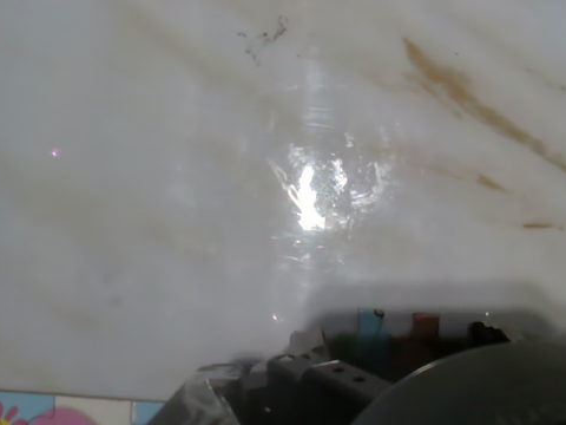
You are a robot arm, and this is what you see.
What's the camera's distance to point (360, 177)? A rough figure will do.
about 215 mm
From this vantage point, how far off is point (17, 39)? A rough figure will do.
about 230 mm
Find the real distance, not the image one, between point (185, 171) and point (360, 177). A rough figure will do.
about 71 mm
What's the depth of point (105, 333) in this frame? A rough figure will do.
about 216 mm
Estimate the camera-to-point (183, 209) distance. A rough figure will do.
about 219 mm
